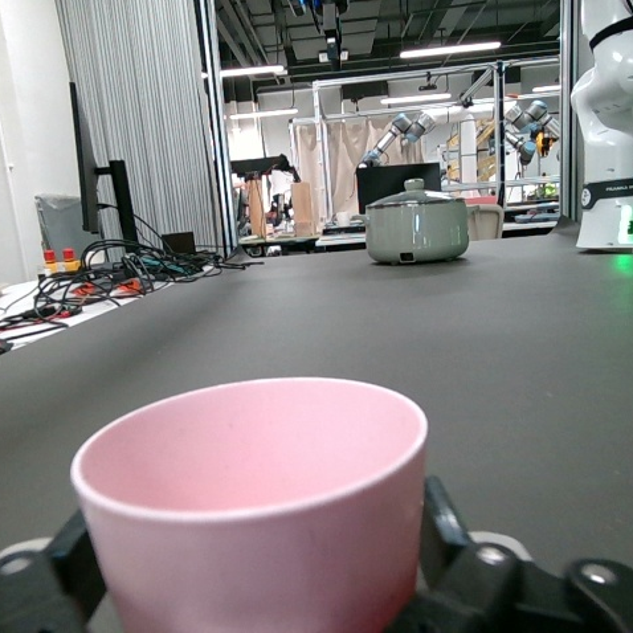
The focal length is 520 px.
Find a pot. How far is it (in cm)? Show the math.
Pixel: (416, 225)
Opposite edges: (366, 221), (466, 221)
Span in the image = 466 - 366 = 100 px
Real span ≈ 23.2 cm
Depth = focal length × real span / span in the image = 520 × 23.2 / 100 = 120.6 cm
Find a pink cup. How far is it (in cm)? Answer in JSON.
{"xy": [260, 527], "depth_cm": 8.8}
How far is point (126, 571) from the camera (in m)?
0.096
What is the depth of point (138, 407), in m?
0.380
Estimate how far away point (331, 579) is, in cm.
9.2
